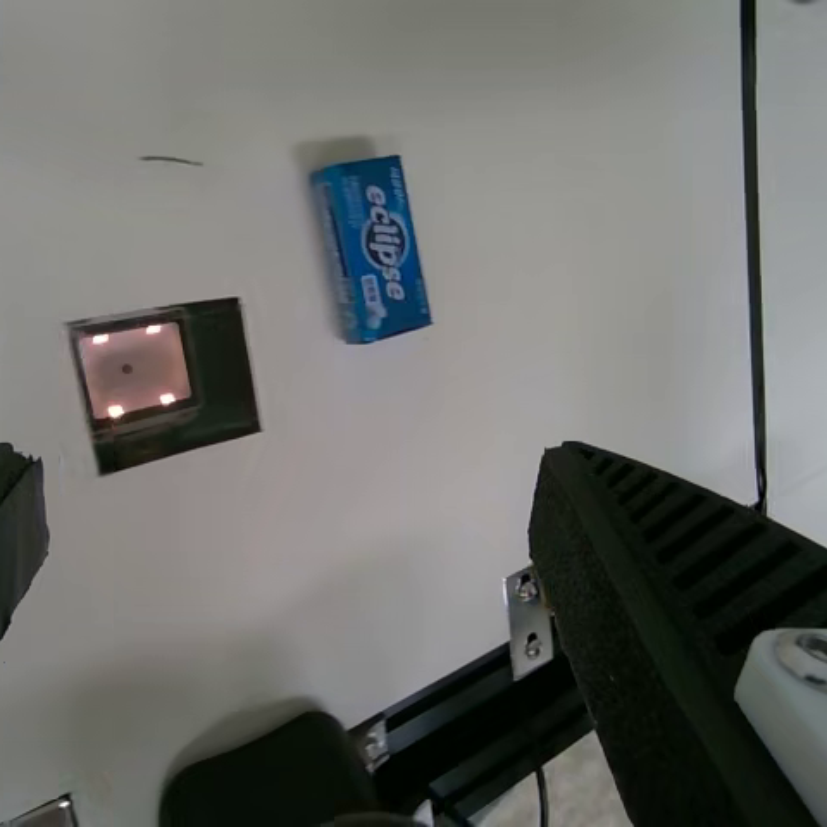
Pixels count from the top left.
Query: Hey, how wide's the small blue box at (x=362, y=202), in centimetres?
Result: approximately 3.9 centimetres
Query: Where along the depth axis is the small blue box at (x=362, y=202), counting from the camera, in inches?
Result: approximately 11.2 inches
